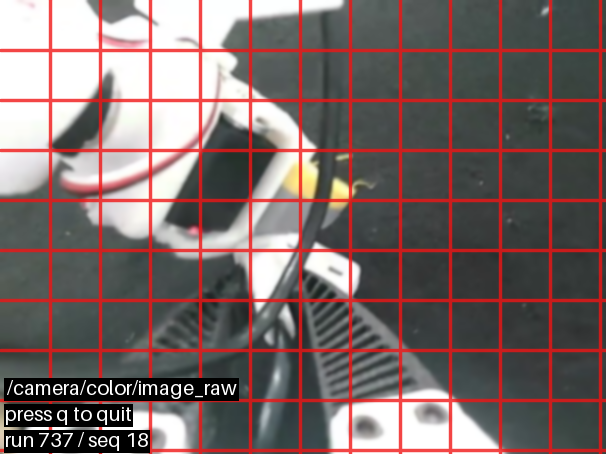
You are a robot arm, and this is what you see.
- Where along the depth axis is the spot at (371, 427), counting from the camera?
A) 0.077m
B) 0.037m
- A
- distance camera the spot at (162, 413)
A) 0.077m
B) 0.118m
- A
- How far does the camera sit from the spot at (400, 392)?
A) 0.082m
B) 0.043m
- A
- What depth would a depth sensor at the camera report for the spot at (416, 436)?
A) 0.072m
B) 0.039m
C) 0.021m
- A
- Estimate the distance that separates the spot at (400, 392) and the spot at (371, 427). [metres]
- 0.009m.
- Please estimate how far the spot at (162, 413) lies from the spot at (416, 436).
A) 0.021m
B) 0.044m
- B
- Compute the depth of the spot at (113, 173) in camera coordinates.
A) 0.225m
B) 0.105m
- B
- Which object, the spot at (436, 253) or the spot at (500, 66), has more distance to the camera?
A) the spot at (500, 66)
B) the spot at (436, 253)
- A
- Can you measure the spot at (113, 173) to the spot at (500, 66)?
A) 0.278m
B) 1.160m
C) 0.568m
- A
